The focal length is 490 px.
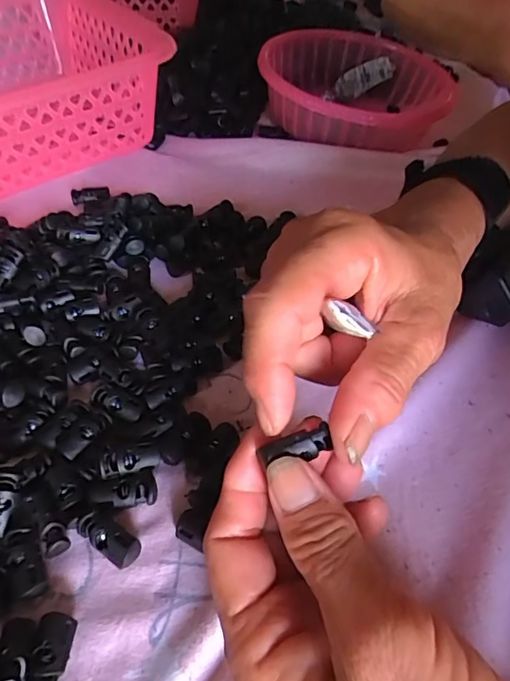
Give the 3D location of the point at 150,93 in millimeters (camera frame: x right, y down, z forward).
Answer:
(-75, -177, 351)

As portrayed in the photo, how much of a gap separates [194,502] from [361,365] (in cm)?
9.8

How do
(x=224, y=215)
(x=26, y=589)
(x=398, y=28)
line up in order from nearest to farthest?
(x=26, y=589) < (x=224, y=215) < (x=398, y=28)

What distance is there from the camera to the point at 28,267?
28.8cm

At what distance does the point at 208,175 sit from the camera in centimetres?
39.2

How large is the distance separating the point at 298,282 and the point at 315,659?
0.115 m

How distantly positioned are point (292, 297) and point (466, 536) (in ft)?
0.457

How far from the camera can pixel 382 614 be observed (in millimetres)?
132

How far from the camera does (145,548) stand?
0.209 m

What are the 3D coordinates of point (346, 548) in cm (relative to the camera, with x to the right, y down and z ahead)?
(2.8, 6.4, 15.1)

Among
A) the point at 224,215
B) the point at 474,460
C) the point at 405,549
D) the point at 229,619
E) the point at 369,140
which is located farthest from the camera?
the point at 369,140

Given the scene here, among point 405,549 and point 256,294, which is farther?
point 405,549

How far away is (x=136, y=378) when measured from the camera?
25.6 centimetres

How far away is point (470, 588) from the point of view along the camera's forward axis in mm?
201

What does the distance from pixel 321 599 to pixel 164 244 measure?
0.236m

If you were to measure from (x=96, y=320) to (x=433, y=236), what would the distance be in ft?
0.615

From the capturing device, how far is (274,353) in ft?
0.535

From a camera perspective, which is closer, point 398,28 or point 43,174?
point 43,174

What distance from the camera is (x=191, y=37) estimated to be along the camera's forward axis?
1.585 ft

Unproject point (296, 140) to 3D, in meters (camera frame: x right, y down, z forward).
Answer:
(0.034, -0.166, 0.407)

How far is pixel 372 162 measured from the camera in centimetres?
39.8

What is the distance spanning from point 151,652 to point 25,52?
480mm
